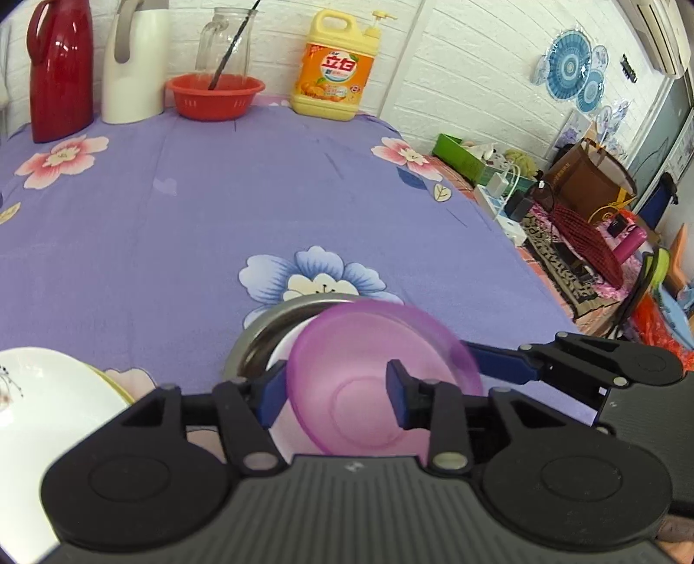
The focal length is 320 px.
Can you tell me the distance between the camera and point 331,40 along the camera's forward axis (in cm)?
48.0

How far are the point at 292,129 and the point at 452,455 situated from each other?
56.9 cm

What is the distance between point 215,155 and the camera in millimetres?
379

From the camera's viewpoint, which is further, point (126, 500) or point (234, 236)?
point (234, 236)

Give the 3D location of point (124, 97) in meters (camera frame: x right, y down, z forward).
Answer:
(-0.388, -0.317, 0.358)

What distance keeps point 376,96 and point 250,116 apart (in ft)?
1.183

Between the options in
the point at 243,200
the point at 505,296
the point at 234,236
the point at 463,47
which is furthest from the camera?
the point at 463,47

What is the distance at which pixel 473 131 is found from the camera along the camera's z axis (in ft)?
2.980

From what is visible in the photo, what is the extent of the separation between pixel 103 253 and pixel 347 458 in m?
0.281

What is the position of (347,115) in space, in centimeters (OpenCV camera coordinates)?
(-2.3, -36.7, 61.8)

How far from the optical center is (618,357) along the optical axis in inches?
4.94

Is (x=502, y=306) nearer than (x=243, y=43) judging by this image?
Yes

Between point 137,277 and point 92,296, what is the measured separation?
4.3 cm

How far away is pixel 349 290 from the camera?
28.4cm

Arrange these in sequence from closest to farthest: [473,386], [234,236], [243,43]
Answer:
[473,386] → [234,236] → [243,43]

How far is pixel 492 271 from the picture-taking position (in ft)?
1.252

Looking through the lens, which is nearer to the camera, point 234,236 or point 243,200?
point 234,236

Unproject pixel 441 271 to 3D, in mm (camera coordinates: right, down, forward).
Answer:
(91, -19, 346)

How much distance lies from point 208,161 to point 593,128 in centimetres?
159.2

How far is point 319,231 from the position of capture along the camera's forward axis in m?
0.330

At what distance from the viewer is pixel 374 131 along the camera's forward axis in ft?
2.067

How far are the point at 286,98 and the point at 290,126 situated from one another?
6.67 inches

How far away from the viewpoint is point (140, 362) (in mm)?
176
